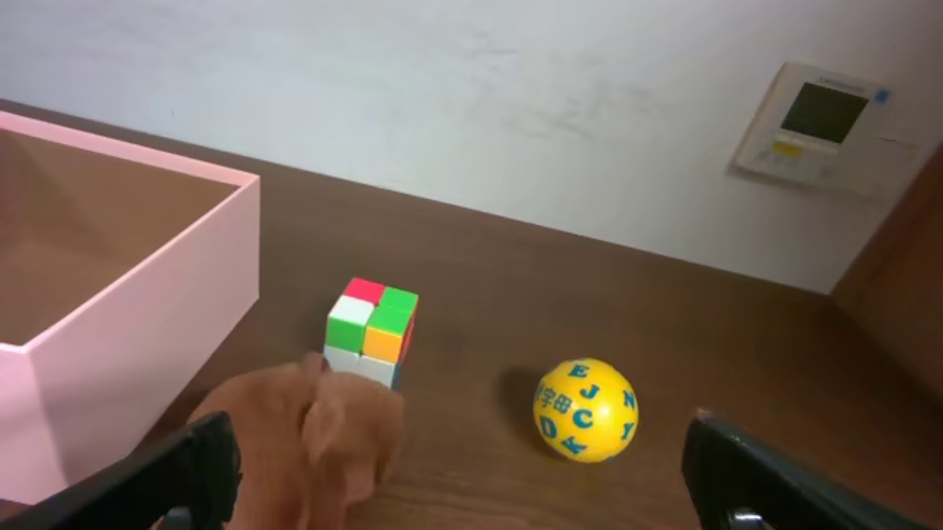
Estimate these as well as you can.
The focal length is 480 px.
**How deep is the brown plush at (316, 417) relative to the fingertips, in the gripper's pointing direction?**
The along-axis distance from the fingertips to the brown plush at (316, 417) works out to 3.6 inches.

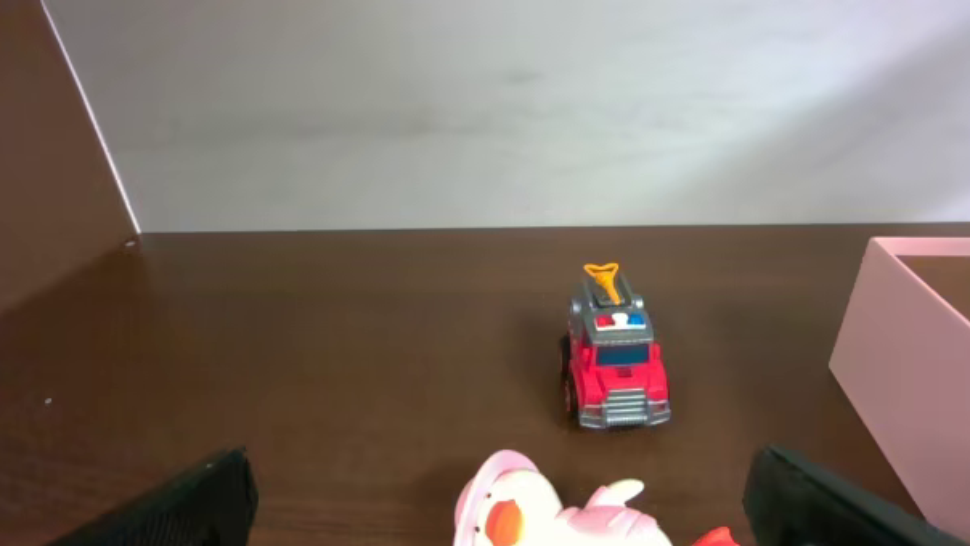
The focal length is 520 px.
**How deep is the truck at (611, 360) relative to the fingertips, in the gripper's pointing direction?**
The along-axis distance from the fingertips to the truck at (611, 360) works out to 8.1 inches.

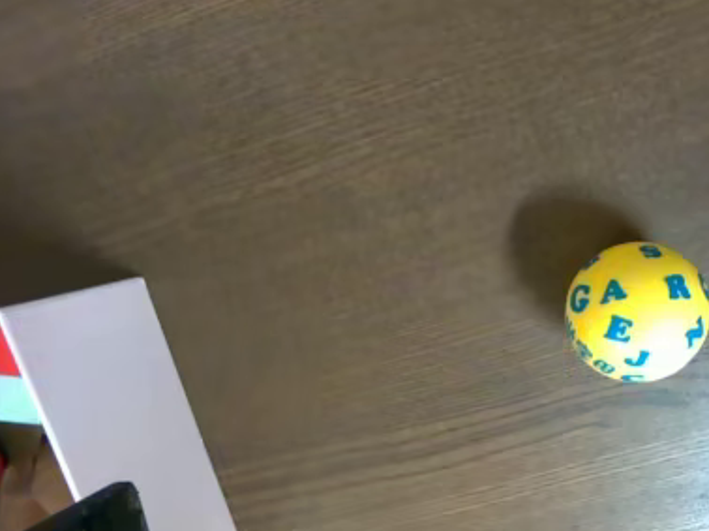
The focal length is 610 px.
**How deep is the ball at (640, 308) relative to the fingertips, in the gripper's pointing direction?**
The along-axis distance from the fingertips to the ball at (640, 308) works out to 6.4 inches.

